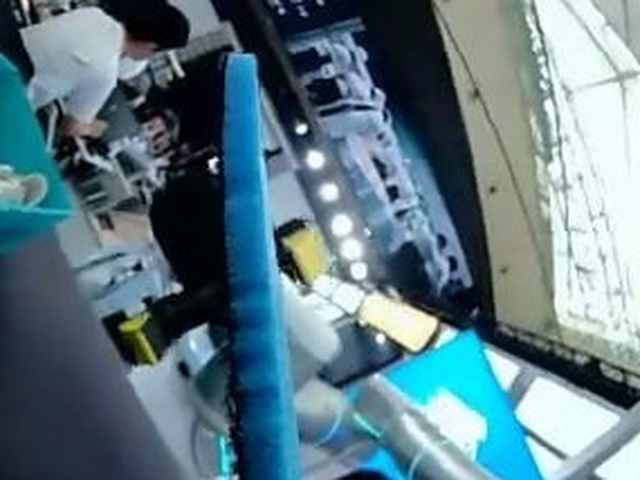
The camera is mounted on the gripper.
From this vantage point, how far off is point (421, 366)? In m, please.
Answer:
1.72 m
What is the direct line distance between point (567, 279) and point (28, 84)? In m, please.
Answer:
5.76 m
What's the range from the camera to point (627, 472)? In m, please.
Answer:
2.32 m
What's the range from the camera to point (555, 12)? In m, please.
Answer:
4.31 m
How much further away from here is point (600, 474) than point (28, 84)? In m, please.
Answer:
1.21 m
how far is it point (627, 472) to point (421, 366)
In m, please.
Answer:
1.97 m
Let me know the depth of point (611, 283). In m, please.
Answer:
4.70 m
